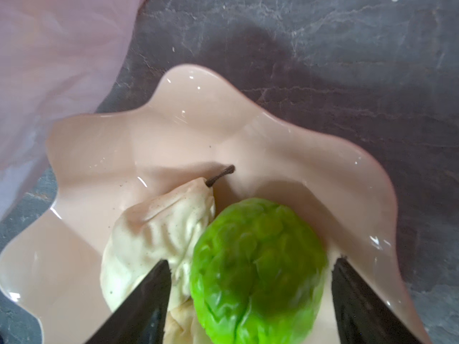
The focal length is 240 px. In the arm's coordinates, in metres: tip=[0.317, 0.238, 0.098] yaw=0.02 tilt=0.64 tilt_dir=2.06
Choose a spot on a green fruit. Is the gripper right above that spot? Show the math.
Green fruit: at (258, 275)
Spot straight below the gripper: (254, 263)
Offset right in the picture: about 0.002 m
Offset up in the picture: about -0.004 m
Picture right, in the arm's axes = (cos(yaw), sin(yaw)) = (cos(0.02), sin(0.02)) = (1.000, 0.020)
Picture up, in the arm's axes = (-sin(yaw), cos(yaw)) = (-0.020, 1.000)
Move = offset right * picture right + offset up * picture up = 0.002 * (1.000, 0.020) + (-0.004) * (-0.020, 1.000) = (0.002, -0.004) m
Target = tip + move = (0.317, 0.238) + (0.002, -0.004) = (0.319, 0.234) m
Distance to move = sqrt(0.002^2 + (-0.004)^2) = 0.004 m
Lined up (within 0.02 m)? 0.004 < 0.02, so yes
